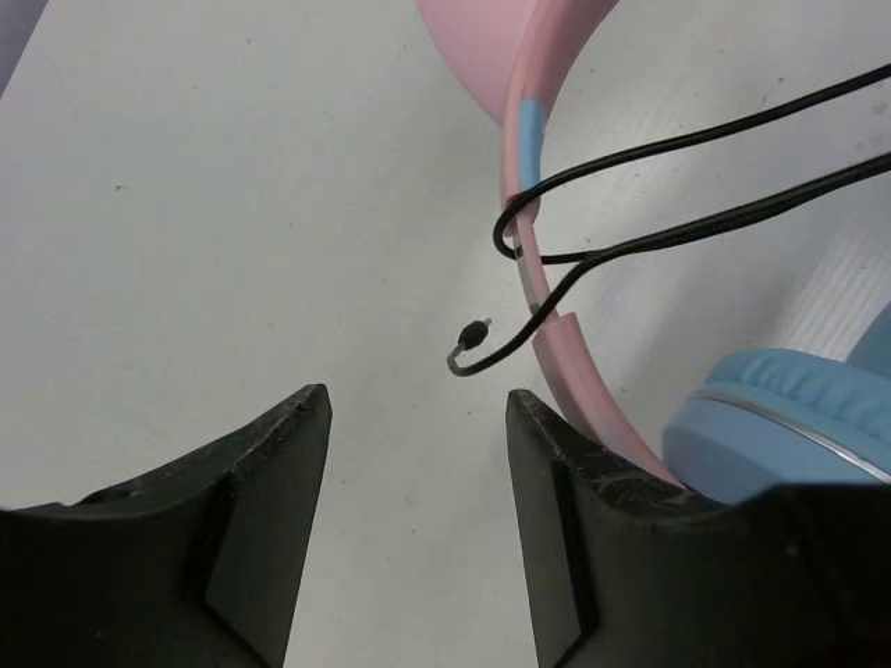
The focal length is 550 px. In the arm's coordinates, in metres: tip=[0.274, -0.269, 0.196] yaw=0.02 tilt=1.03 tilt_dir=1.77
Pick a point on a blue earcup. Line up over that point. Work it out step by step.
Blue earcup: at (780, 433)
Where the gripper would land: (515, 402)
Error right in the image ≈ 0.082 m
Error up in the image ≈ -0.006 m
Image right, in the arm's axes = (cos(yaw), sin(yaw)) = (cos(0.02), sin(0.02)) = (1.000, 0.020)
Image up, in the arm's axes = (-sin(yaw), cos(yaw)) = (-0.020, 1.000)
Move = error right × image right + error up × image up = 0.082 × (1.000, 0.020) + (-0.006) × (-0.020, 1.000) = (0.082, -0.004) m
New position = tip + move = (0.274, -0.269) + (0.082, -0.004) = (0.356, -0.273) m
Distance to move = √(0.082² + (-0.004)²) = 0.082 m
Lined up to begin with (within 0.02 m)? 0.082 ≥ 0.02, so no
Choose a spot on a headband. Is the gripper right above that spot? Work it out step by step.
Headband: at (564, 336)
Where the gripper would land: (515, 402)
Error right in the image ≈ 0.041 m
Error up in the image ≈ 0.014 m
Image right, in the arm's axes = (cos(yaw), sin(yaw)) = (cos(0.02), sin(0.02)) = (1.000, 0.020)
Image up, in the arm's axes = (-sin(yaw), cos(yaw)) = (-0.020, 1.000)
Move = error right × image right + error up × image up = 0.041 × (1.000, 0.020) + 0.014 × (-0.020, 1.000) = (0.041, 0.015) m
New position = tip + move = (0.274, -0.269) + (0.041, 0.015) = (0.315, -0.254) m
Distance to move = √(0.041² + 0.015²) = 0.044 m
Lined up (within 0.02 m)? 0.044 ≥ 0.02, so no
